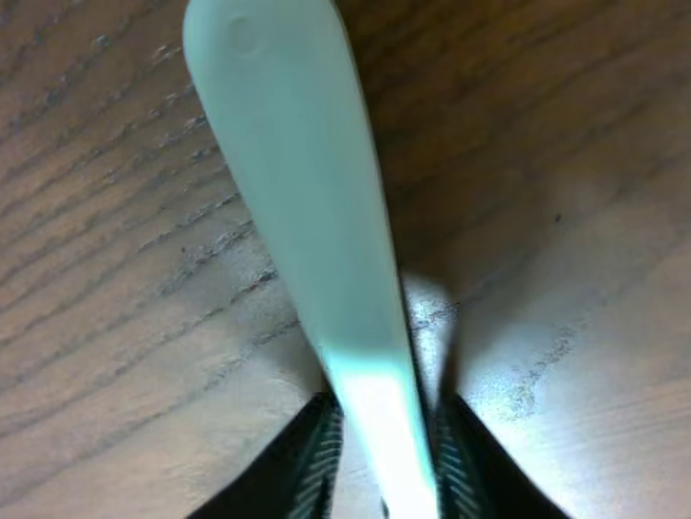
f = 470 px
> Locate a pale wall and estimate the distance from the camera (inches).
not in view
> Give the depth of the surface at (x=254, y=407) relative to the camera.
about 4.0 inches
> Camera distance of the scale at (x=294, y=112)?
scale not visible
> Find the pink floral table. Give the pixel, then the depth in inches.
not in this picture
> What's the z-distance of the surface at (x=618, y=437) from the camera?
about 3.8 inches
